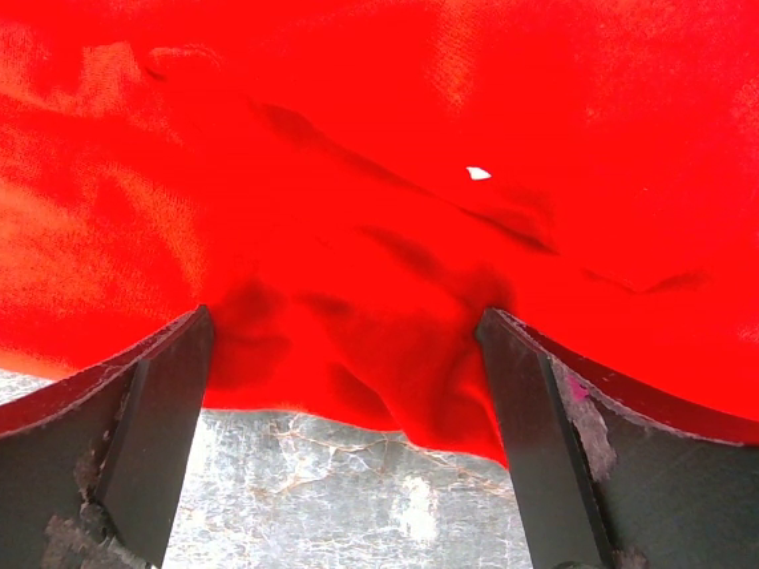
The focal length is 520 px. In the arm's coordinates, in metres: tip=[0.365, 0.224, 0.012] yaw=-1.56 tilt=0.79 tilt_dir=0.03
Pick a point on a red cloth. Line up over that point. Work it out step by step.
Red cloth: at (238, 122)
Spot straight below the gripper: (345, 323)
Gap right in the image ≈ -0.028 m
Gap up in the image ≈ 0.056 m
Image right, in the arm's axes = (cos(yaw), sin(yaw)) = (cos(-1.56), sin(-1.56)) = (0.011, -1.000)
Image up, in the arm's axes = (-sin(yaw), cos(yaw)) = (1.000, 0.011)
Move = gap right * image right + gap up * image up = -0.028 * (0.011, -1.000) + 0.056 * (1.000, 0.011) = (0.056, 0.029) m
Goal = tip + move = (0.365, 0.224) + (0.056, 0.029) = (0.421, 0.253) m
Distance to move = sqrt(0.056^2 + 0.029^2) = 0.063 m
Lined up before moving (within 0.02 m)? 0.063 >= 0.02, so no
